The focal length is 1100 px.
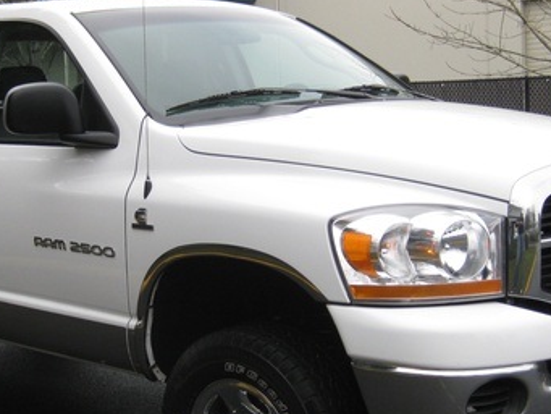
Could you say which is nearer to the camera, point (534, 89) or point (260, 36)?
point (260, 36)

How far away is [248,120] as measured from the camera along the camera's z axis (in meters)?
4.13

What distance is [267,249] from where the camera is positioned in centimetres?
360

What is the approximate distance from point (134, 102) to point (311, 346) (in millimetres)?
1258

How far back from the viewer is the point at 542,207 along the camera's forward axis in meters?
3.41

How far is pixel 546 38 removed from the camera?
1690 cm

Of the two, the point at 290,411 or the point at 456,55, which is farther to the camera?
the point at 456,55

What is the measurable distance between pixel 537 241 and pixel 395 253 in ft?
1.40

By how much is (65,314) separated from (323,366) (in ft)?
4.26

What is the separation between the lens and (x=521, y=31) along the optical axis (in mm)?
18943

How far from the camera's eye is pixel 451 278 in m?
3.35

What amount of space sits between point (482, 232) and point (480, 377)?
1.44 feet

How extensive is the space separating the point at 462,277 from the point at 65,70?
2161 millimetres

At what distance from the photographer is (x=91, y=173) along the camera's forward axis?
4311 mm

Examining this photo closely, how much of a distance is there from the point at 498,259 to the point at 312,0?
64.2 ft

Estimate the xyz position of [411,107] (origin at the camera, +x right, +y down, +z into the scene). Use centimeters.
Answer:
(53, -39, 437)

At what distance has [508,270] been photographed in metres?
3.37

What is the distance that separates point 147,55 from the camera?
4.57m

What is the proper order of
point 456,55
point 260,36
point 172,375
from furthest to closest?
point 456,55 > point 260,36 > point 172,375

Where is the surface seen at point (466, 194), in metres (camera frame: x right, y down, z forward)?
(0.58, -0.04, 3.42)

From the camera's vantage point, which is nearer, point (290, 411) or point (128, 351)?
point (290, 411)

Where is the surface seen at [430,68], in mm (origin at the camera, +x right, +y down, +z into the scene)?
(2866, -2555, 20781)

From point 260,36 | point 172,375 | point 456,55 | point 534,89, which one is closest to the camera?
point 172,375
